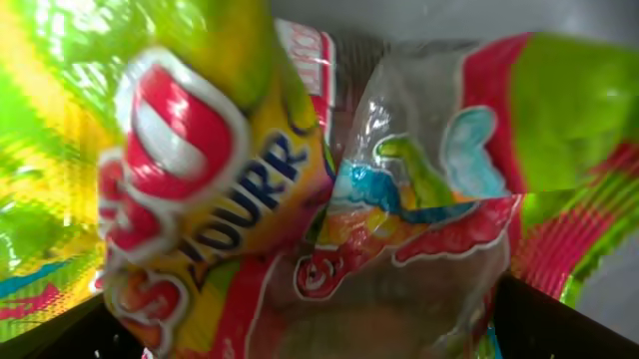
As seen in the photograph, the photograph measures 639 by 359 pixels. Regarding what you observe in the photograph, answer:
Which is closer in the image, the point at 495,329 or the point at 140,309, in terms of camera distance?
the point at 140,309

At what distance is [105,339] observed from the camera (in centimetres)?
7.2

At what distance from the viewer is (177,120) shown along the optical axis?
0.063 metres

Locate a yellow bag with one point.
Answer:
(216, 171)

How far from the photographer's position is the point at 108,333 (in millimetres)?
73

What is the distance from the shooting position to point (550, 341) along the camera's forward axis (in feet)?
0.230

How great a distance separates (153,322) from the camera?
0.222ft

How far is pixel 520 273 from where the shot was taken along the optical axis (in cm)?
9.8

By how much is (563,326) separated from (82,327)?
0.326ft

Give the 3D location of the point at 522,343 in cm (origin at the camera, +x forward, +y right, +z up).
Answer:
(8.0, 5.1, -4.1)

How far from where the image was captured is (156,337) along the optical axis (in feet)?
0.223

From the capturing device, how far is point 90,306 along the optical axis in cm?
7.1

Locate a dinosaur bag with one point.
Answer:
(429,199)

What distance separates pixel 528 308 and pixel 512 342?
0.013m

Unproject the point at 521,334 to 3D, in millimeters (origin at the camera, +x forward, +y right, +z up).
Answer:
(81, 51, -39)

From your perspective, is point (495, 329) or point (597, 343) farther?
point (495, 329)

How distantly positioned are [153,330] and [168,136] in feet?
0.134
